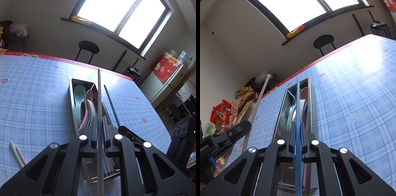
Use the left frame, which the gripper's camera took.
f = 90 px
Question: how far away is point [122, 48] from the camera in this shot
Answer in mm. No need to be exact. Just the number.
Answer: 1236

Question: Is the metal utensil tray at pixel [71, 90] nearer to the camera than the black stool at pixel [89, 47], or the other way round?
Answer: metal utensil tray

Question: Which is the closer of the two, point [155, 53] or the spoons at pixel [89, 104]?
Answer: spoons at pixel [89, 104]

